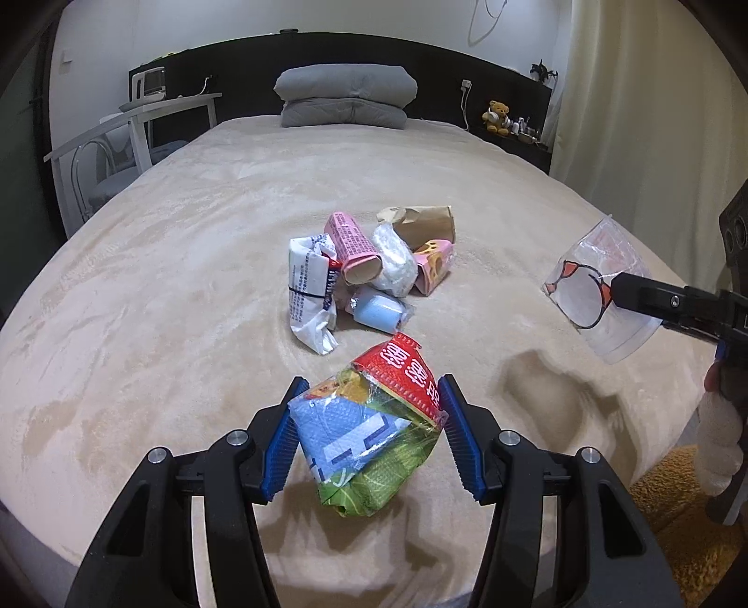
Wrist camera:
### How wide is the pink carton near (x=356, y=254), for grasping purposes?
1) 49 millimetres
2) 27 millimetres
2)

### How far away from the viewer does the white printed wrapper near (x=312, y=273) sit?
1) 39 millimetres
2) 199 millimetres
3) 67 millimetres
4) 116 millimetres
2)

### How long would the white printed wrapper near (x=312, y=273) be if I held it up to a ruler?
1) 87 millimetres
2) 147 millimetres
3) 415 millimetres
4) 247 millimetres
1)

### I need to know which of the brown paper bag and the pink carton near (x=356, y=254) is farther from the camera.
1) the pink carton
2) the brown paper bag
2)

